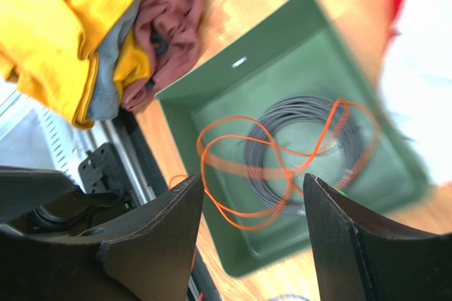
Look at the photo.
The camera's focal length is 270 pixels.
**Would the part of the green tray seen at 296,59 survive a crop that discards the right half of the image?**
no

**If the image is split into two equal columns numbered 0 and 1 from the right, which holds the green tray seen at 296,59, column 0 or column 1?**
column 0

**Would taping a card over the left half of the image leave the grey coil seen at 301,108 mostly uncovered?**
yes

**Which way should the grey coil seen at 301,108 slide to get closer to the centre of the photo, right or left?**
left

